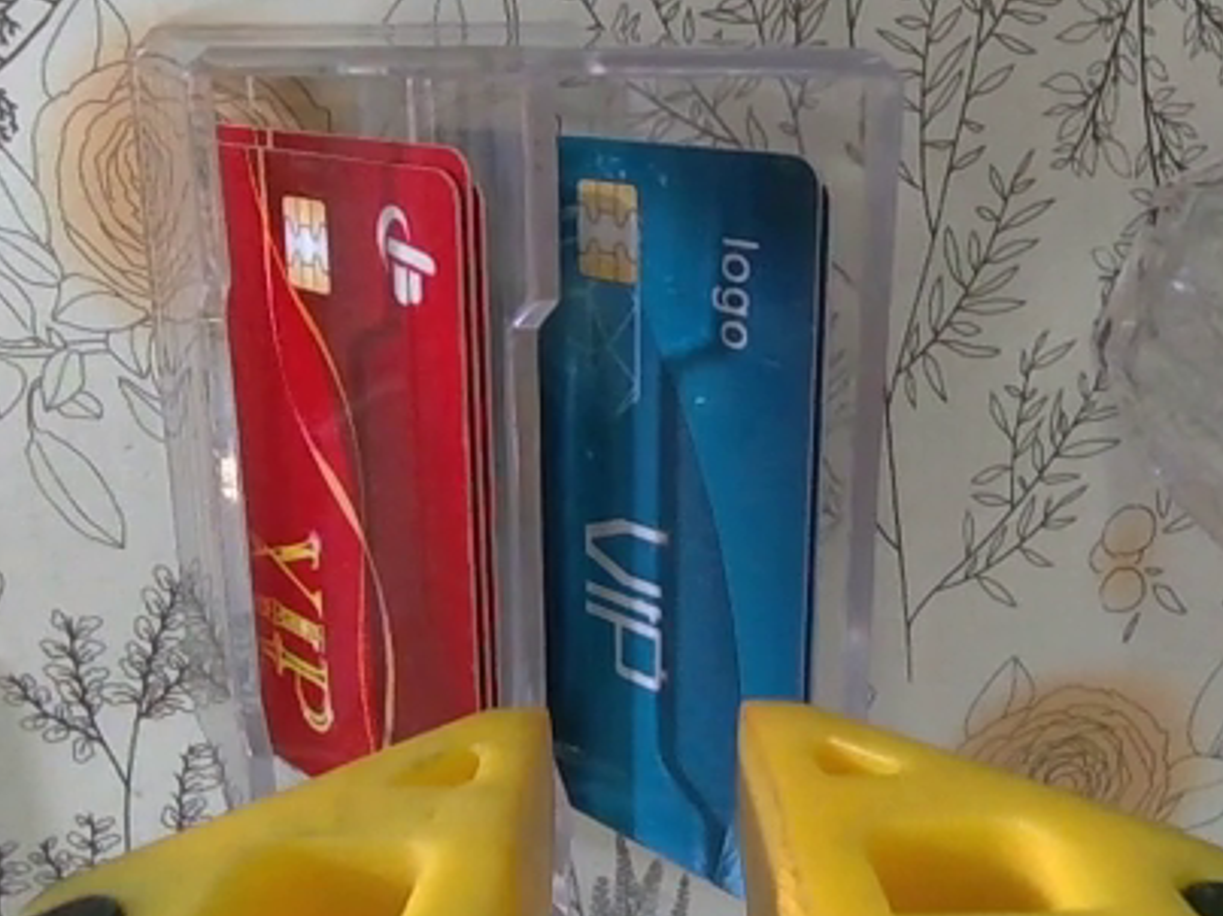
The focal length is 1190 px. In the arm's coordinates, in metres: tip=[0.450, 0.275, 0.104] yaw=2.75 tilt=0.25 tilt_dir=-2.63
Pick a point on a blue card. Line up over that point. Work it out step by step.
Blue card: at (687, 489)
Spot straight below the gripper: (580, 522)
Offset right in the picture ≈ 0.010 m
Offset up in the picture ≈ 0.006 m
Picture right, in the arm's axes = (cos(yaw), sin(yaw)) = (cos(2.75), sin(2.75)) = (-0.924, 0.382)
Picture up, in the arm's axes = (-sin(yaw), cos(yaw)) = (-0.382, -0.924)
Move = offset right * picture right + offset up * picture up = 0.010 * (-0.924, 0.382) + 0.006 * (-0.382, -0.924) = (-0.012, -0.002) m
Goal = tip + move = (0.450, 0.275) + (-0.012, -0.002) = (0.438, 0.273) m
Length of the move = sqrt((-0.012)^2 + (-0.002)^2) = 0.012 m
Lined up already (within 0.02 m)? 0.012 < 0.02, so yes
